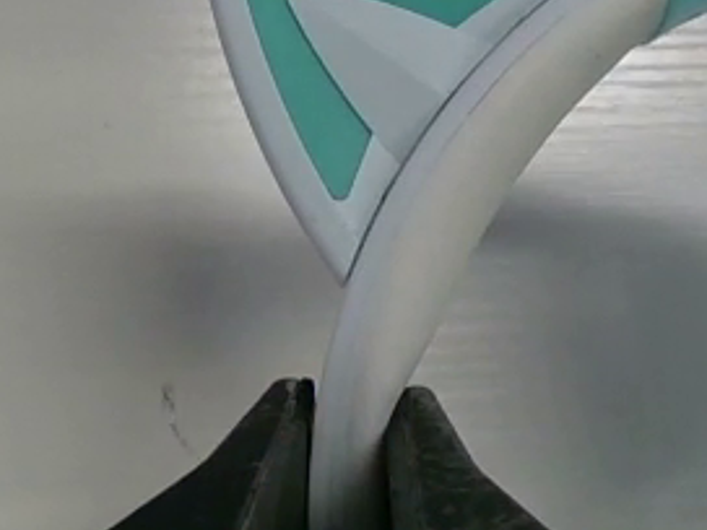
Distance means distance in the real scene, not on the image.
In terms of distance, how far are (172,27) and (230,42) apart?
93mm

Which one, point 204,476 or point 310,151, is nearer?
point 204,476

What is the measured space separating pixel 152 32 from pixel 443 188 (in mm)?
118

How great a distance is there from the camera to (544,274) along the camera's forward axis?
9.13 inches

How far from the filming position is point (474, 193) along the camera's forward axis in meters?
0.13

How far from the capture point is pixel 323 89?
0.432ft

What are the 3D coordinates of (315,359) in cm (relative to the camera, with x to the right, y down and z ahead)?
(-0.8, 2.1, 22.2)

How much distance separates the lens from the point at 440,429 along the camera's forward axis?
0.12 meters

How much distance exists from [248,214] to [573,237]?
0.244 ft

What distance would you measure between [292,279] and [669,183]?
0.09m

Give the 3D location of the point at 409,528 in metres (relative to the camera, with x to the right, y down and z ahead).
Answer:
(0.005, 0.024, 0.091)

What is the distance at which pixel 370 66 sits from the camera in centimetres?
13.2

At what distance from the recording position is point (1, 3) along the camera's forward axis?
0.22 meters

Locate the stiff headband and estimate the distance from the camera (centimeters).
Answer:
[463, 149], 12.6 centimeters

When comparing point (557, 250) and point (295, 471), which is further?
point (557, 250)

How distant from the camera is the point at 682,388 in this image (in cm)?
23.5

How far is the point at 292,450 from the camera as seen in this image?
117mm
